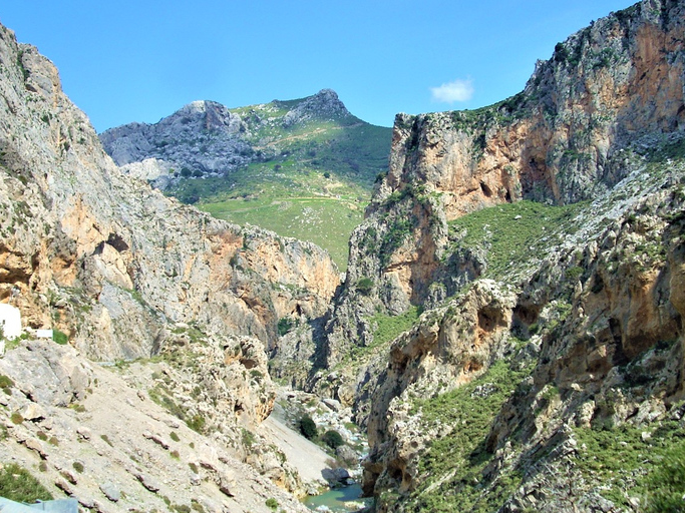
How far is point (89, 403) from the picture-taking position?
127 feet

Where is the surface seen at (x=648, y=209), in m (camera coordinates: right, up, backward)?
(16.69, 2.55, -41.64)

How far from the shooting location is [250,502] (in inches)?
1757

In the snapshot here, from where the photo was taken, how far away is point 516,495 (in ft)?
93.5

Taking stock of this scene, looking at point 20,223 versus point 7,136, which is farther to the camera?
point 7,136

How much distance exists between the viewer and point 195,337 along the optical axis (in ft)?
209

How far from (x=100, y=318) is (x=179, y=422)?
1124 inches

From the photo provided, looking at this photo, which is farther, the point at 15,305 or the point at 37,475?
the point at 15,305

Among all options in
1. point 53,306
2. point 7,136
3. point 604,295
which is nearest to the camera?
point 604,295

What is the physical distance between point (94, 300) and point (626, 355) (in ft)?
172

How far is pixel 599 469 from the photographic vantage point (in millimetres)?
26271

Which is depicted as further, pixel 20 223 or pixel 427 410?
pixel 427 410

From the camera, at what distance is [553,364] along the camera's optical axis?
3766 centimetres

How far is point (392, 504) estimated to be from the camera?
160 feet

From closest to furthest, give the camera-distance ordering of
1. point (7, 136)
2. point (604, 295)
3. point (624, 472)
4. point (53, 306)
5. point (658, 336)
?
point (624, 472) < point (658, 336) < point (604, 295) < point (53, 306) < point (7, 136)

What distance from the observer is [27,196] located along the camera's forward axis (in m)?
43.1

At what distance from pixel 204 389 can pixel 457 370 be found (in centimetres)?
1922

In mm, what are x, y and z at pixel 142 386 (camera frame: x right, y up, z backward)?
(-12977, -8445, -49585)

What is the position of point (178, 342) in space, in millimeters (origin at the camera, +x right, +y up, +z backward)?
(-13080, -6819, -60648)

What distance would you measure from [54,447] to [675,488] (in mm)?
23090

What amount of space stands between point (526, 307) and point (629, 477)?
33915 millimetres

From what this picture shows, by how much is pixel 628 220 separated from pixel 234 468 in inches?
1087

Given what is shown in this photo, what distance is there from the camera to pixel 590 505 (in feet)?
81.9
